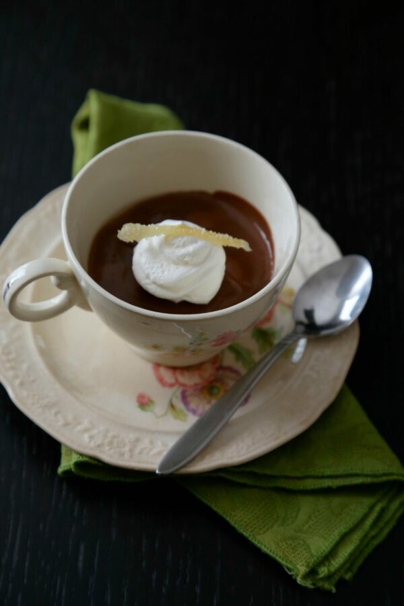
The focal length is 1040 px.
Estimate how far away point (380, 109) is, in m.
0.566
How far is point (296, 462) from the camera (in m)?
0.433
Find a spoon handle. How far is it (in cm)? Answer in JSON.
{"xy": [220, 411], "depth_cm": 42.8}
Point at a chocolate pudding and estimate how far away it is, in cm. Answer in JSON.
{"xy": [205, 217], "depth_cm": 46.2}
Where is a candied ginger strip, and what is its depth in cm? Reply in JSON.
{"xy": [177, 231], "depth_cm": 40.9}
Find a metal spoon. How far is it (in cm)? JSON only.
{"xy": [311, 321], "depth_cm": 45.7}
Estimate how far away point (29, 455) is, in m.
0.438
